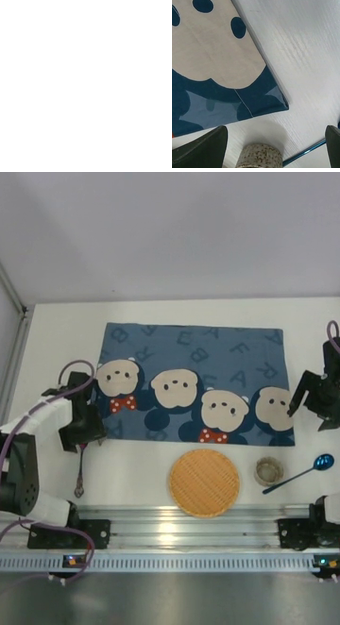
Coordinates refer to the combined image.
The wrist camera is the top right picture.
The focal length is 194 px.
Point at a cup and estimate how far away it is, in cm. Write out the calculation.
Pixel: (258, 166)
Opposite edges: (235, 166), (282, 166)
Size in pixels = 282 - 235 = 47 px
Actual size: about 6.5 cm
Distance from the camera = focal length * actual size / size in pixels = 194 * 6.5 / 47 = 26.8 cm
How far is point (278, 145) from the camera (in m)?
0.280
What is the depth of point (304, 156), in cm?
29.2
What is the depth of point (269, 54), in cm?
18.5
